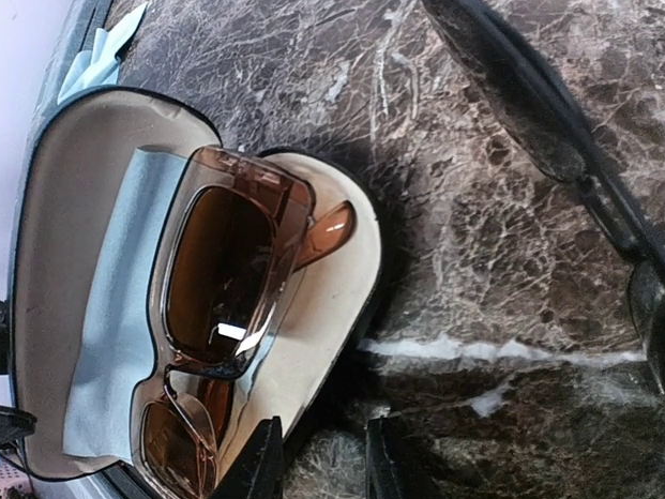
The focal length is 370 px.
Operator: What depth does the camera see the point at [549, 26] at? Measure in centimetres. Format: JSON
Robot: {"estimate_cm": 7.9}
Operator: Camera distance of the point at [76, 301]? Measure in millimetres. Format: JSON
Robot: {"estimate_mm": 88}
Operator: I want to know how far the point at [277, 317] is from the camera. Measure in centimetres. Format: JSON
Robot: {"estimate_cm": 9.0}
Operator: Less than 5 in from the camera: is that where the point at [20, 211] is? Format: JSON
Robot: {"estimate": true}
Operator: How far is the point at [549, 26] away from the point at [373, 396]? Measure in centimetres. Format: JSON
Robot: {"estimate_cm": 12.0}
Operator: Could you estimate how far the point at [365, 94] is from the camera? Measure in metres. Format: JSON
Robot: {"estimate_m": 0.111}
